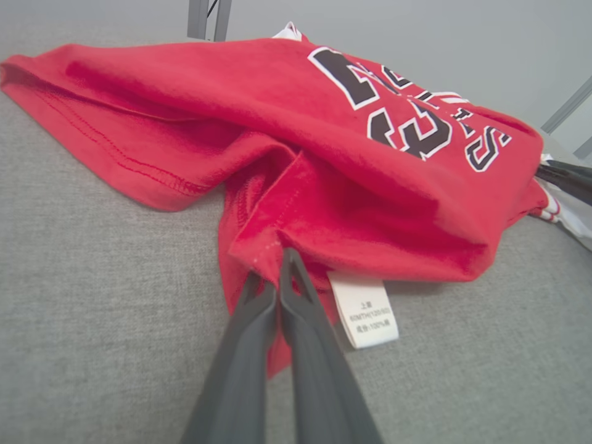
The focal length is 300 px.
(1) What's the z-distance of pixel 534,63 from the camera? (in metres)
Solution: 0.778 metres or so.
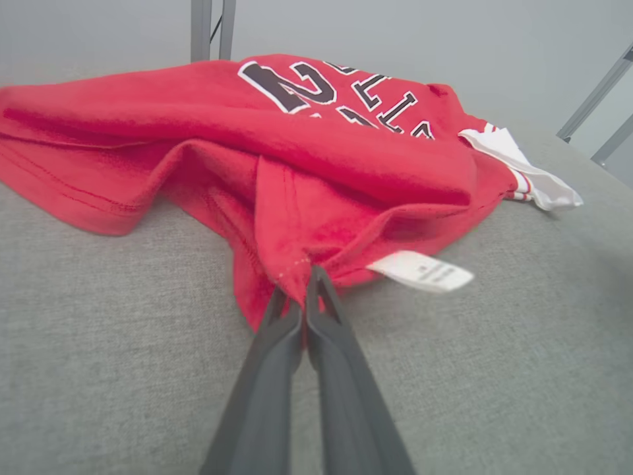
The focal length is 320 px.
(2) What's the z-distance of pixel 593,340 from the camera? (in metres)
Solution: 0.190 metres or so.
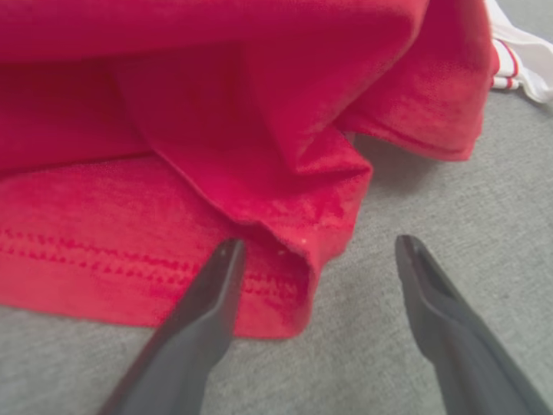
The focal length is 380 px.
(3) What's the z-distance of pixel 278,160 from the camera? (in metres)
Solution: 0.110 metres or so.
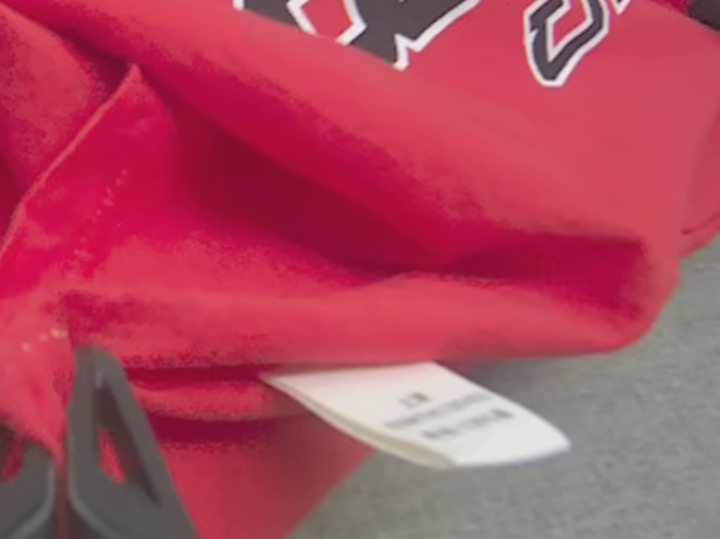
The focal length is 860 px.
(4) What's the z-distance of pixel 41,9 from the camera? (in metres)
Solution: 0.130 metres or so.
